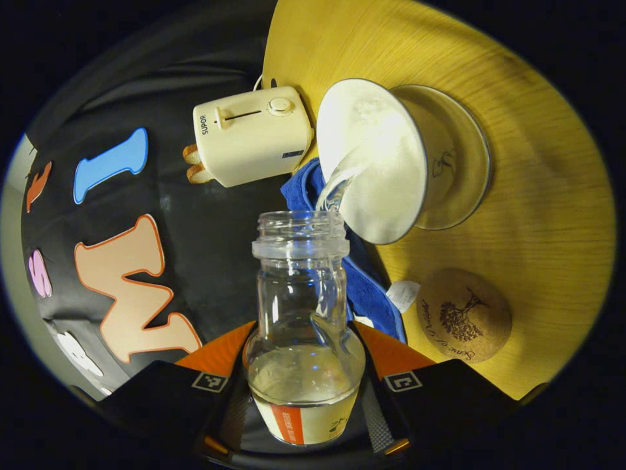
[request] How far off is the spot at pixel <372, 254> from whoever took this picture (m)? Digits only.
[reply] 0.279
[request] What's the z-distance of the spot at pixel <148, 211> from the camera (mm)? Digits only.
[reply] 363
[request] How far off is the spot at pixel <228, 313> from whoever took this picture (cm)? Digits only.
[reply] 43.1
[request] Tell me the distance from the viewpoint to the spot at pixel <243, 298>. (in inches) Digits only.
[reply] 17.5
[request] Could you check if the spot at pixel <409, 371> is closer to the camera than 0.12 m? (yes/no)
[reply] yes
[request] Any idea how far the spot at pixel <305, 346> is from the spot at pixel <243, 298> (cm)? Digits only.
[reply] 40.5
